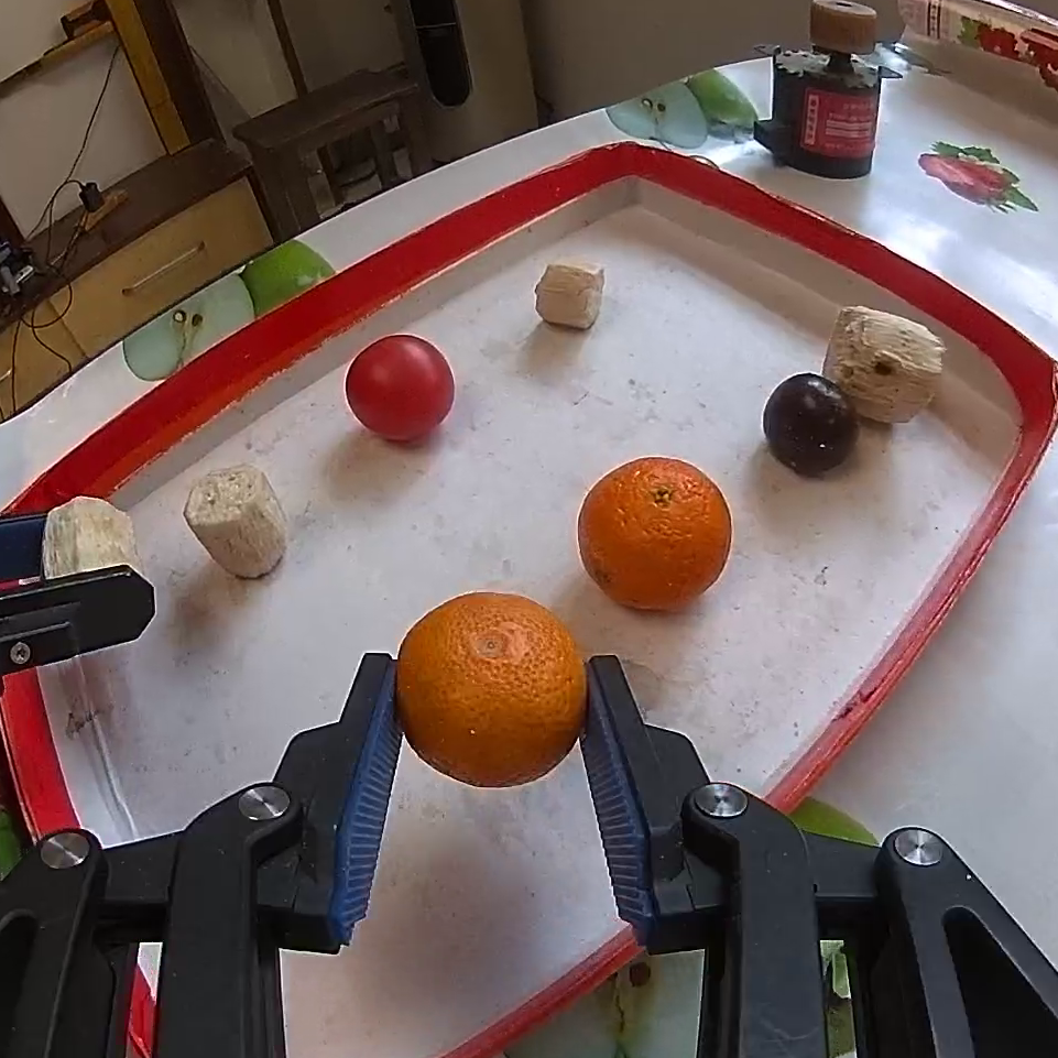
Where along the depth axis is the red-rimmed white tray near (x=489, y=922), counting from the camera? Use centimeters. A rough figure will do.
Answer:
13cm.
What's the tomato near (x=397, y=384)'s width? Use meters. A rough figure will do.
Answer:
0.03m.
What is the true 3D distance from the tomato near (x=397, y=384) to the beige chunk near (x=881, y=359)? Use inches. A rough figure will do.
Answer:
5in.
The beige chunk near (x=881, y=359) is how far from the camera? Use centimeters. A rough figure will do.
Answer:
16cm.
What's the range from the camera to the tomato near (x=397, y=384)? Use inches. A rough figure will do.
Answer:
8in.
